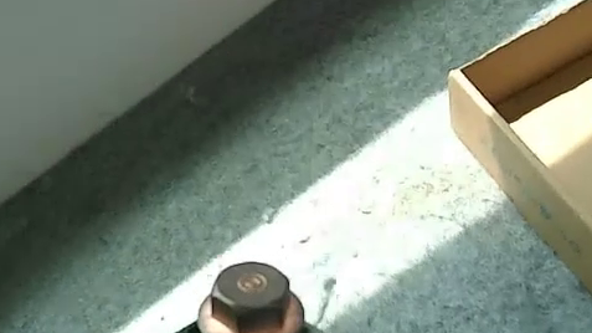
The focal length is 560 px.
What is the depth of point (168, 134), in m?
0.445
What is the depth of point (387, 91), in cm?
39.4
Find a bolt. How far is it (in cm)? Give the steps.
Location: (250, 297)
Endpoints: (211, 299), (289, 299)
Span in pixels = 289 − 211 = 78 px
True span ≈ 1.6 cm
Depth = focal length × true span ÷ span in pixels = 560 × 1.6 ÷ 78 = 11.5 cm
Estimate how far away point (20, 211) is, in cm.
46.0
